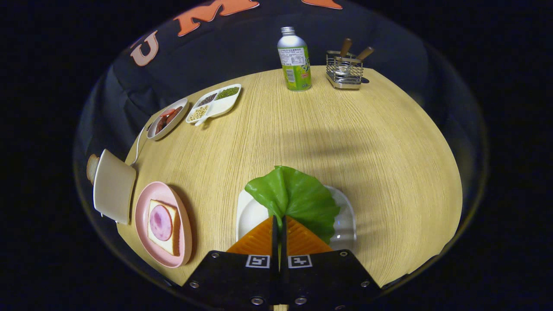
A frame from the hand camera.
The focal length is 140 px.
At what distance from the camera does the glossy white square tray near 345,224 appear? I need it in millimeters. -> 138 mm.
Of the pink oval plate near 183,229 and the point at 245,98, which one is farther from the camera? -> The point at 245,98.
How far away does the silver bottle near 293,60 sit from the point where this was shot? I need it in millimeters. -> 214 mm.
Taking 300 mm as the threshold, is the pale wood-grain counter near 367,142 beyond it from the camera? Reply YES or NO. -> NO.
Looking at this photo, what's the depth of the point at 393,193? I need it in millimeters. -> 144 mm.
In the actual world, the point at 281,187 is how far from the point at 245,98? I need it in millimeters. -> 301 mm.
